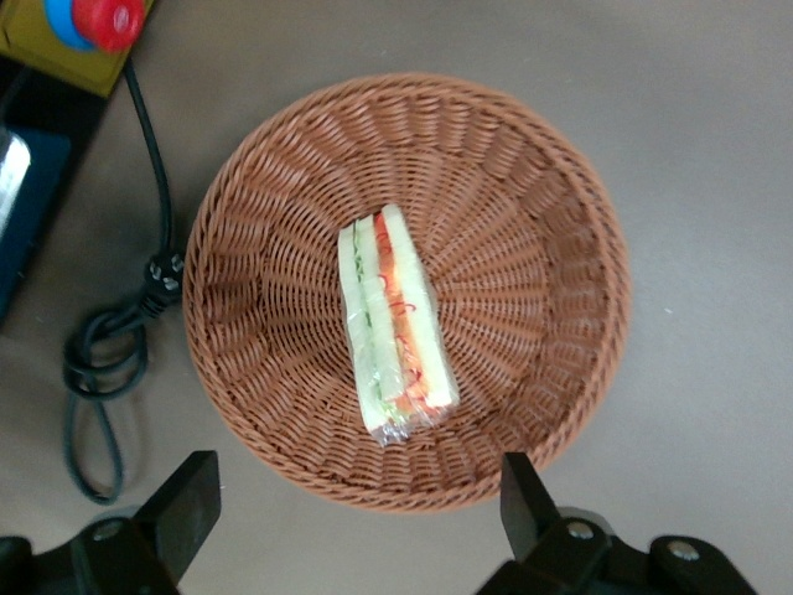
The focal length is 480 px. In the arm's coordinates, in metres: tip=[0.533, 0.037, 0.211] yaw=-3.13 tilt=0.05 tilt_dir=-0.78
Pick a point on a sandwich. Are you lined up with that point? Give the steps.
Sandwich: at (394, 329)
Going straight down, the gripper lands at: (382, 380)
Offset right in the image ≈ 0.006 m
Offset up in the image ≈ 0.024 m
Image right, in the arm's axes = (cos(yaw), sin(yaw)) = (cos(-3.13), sin(-3.13)) = (-1.000, -0.012)
Image up, in the arm's axes = (-sin(yaw), cos(yaw)) = (0.012, -1.000)
Move = offset right × image right + offset up × image up = 0.006 × (-1.000, -0.012) + 0.024 × (0.012, -1.000) = (-0.006, -0.024) m
Goal = tip + move = (0.533, 0.037) + (-0.006, -0.024) = (0.527, 0.013) m
Distance to move = √((-0.006)² + (-0.024)²) = 0.025 m
Lined up (within 0.02 m)? 0.025 ≥ 0.02, so no
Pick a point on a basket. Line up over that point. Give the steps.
Basket: at (545, 198)
Going straight down, the gripper lands at: (382, 380)
Offset right in the image ≈ 0.107 m
Offset up in the image ≈ 0.100 m
Image right, in the arm's axes = (cos(yaw), sin(yaw)) = (cos(-3.13), sin(-3.13)) = (-1.000, -0.012)
Image up, in the arm's axes = (-sin(yaw), cos(yaw)) = (0.012, -1.000)
Move = offset right × image right + offset up × image up = 0.107 × (-1.000, -0.012) + 0.100 × (0.012, -1.000) = (-0.106, -0.101) m
Goal = tip + move = (0.533, 0.037) + (-0.106, -0.101) = (0.427, -0.064) m
Distance to move = √((-0.106)² + (-0.101)²) = 0.146 m
Already lined up (within 0.02 m)? 0.146 ≥ 0.02, so no
